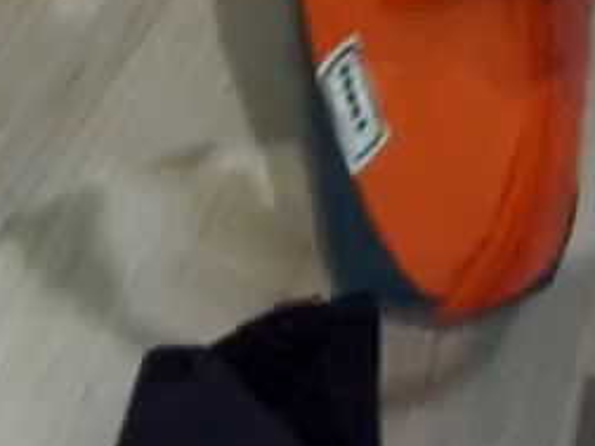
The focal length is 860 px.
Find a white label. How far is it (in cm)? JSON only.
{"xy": [343, 74], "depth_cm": 26.0}
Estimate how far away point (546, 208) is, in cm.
23.3
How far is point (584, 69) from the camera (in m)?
0.23
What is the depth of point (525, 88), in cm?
22.1
